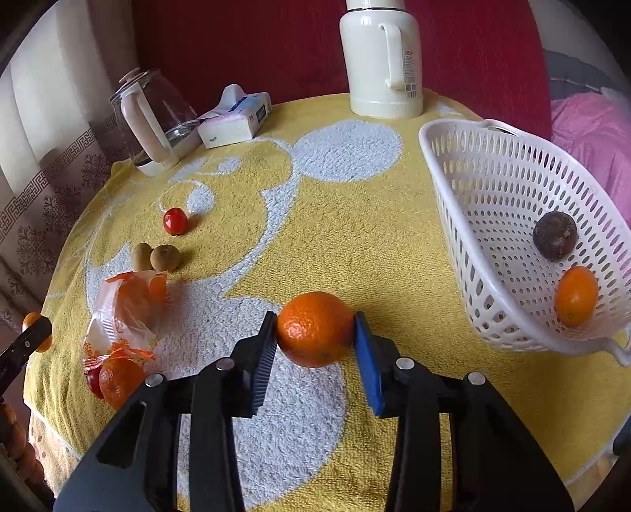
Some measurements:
Operator: depth check: the point at <259, 200> vs the point at <182, 363>, which is farther
Format: JSON
Robot: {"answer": "point at <259, 200>"}
Operator: quick q: the point at <279, 184> farther from cam than the point at <270, 144>? Format: JSON
Robot: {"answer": false}
Operator: depth from camera for the point at <240, 368>
Answer in meters. Format: JSON
Robot: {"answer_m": 0.078}
Operator: How far does the point at <437, 149> lie from the point of view of this shot in meters? Format: JSON
Robot: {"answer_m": 0.137}
Operator: How far off is the point at <183, 301> from whoever took this picture in meters? Format: JSON
Robot: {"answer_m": 0.170}
Operator: Please compute the straight-line distance between the point at <270, 144> and the point at <240, 368>. Answer in meters. Format: JSON
Robot: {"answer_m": 0.298}
